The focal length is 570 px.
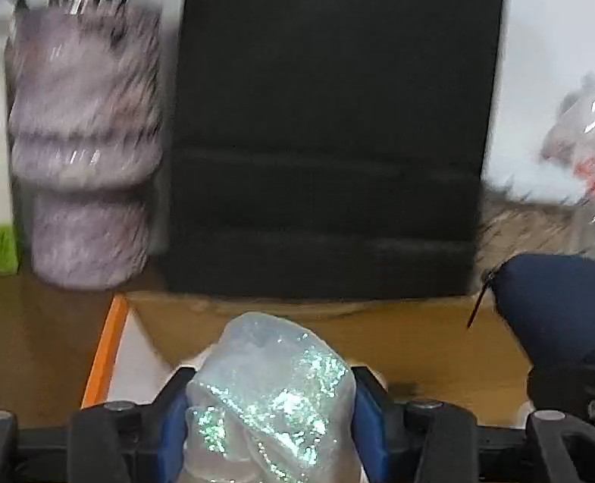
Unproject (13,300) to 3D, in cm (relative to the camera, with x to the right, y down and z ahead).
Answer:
(-24.2, 5.1, 43.8)

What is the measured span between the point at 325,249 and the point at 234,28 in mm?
193

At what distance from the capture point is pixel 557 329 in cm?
18.4

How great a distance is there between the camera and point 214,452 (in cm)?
11.8

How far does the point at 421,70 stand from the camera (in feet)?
1.393

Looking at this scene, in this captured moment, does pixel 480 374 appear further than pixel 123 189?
No

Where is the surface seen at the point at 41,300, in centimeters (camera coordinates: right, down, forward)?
(-21.8, 5.1, 44.6)

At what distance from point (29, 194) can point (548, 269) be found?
17.39 inches

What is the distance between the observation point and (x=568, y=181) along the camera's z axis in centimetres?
47.6

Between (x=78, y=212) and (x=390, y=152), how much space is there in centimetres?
26.2

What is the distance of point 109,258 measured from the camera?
0.471 m

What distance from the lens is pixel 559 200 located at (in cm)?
46.8

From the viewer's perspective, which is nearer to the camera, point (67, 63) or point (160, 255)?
point (67, 63)

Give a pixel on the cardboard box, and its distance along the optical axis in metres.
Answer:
(105, 377), 0.250 metres

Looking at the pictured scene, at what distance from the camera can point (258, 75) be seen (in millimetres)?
422

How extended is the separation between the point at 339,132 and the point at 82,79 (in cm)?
20.3

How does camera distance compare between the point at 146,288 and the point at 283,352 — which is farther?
the point at 146,288

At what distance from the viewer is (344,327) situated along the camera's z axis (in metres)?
0.350
